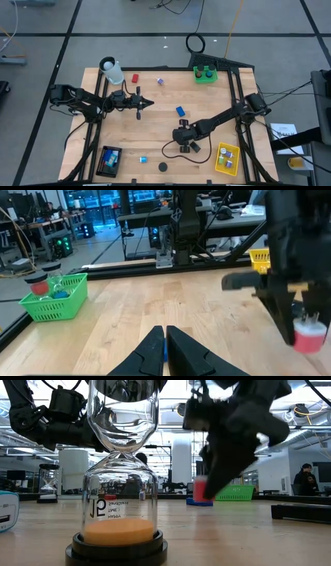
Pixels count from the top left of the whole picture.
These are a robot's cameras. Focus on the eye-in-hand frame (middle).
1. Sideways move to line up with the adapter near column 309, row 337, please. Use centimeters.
18.8 centimeters right
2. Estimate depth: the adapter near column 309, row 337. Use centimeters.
23.9 centimeters
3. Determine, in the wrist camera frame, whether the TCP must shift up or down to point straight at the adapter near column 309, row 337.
down
